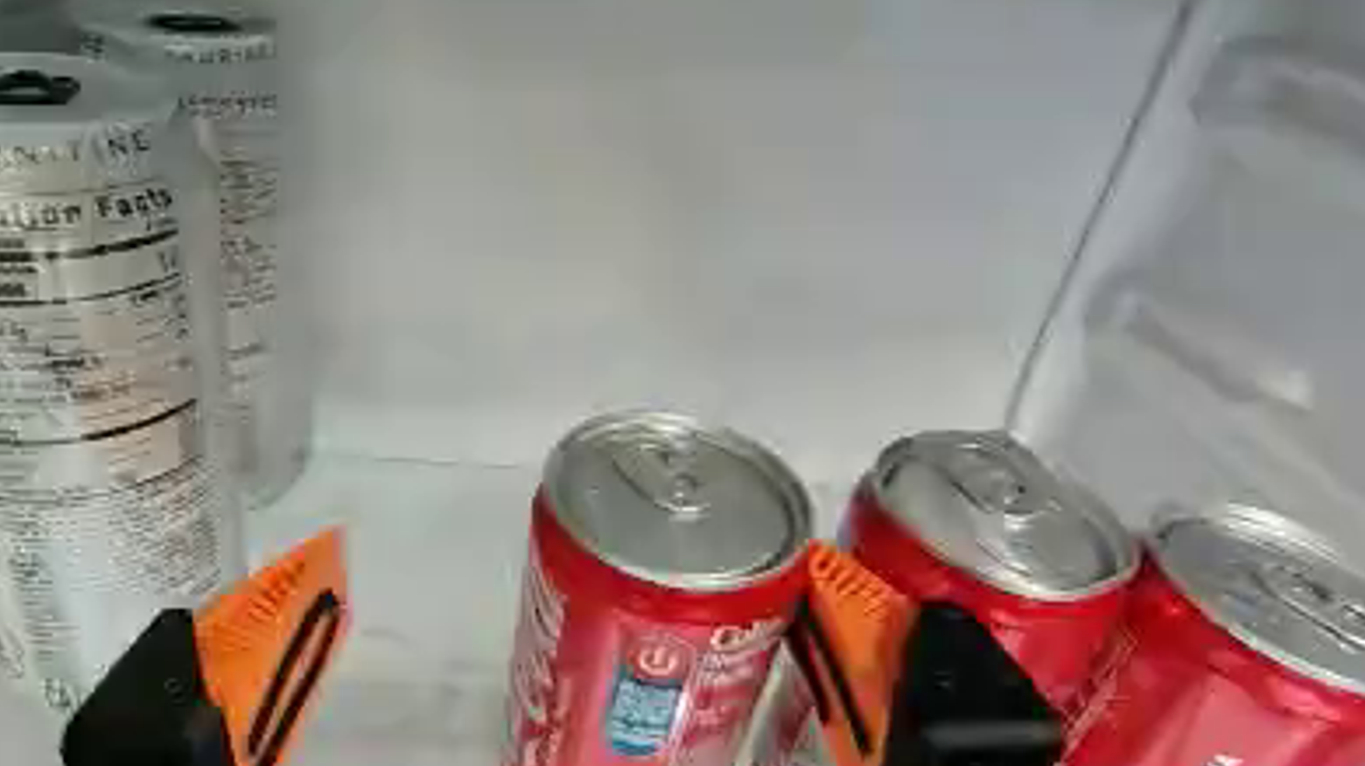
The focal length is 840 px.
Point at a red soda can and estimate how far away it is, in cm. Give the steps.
Pixel: (663, 526)
Edge pixels: (518, 635), (768, 671)
Span in pixels = √((768 - 518)² + (671 - 635)²) = 253 px
Physical span ≈ 5.0 cm
Distance = focal length × physical span / span in pixels = 840 × 5.0 / 253 = 16.6 cm
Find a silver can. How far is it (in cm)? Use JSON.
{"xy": [26, 204], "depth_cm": 14.9}
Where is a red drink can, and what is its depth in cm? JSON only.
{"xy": [960, 519], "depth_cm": 16.8}
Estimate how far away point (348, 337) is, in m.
0.32
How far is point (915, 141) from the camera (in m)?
0.30
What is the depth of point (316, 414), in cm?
33.6
